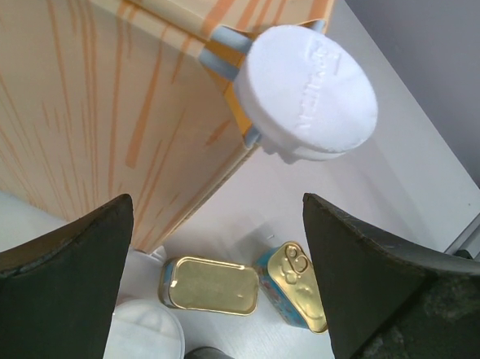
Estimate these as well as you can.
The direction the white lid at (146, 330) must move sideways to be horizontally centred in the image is right.
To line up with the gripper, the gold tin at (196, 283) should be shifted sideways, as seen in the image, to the right.
